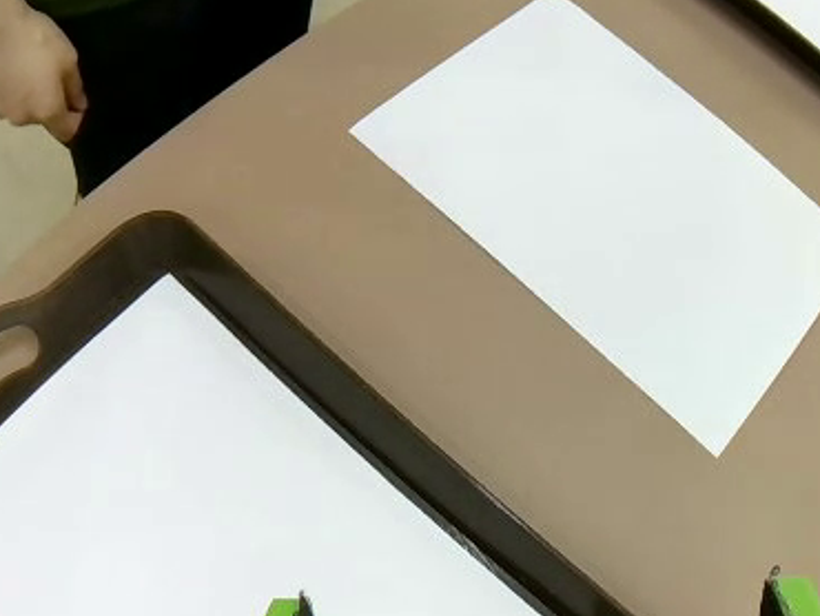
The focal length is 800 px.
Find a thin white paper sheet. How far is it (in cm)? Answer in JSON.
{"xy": [639, 216], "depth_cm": 50.0}
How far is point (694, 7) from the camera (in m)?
0.592
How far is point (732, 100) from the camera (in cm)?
56.0
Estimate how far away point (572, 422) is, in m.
0.439
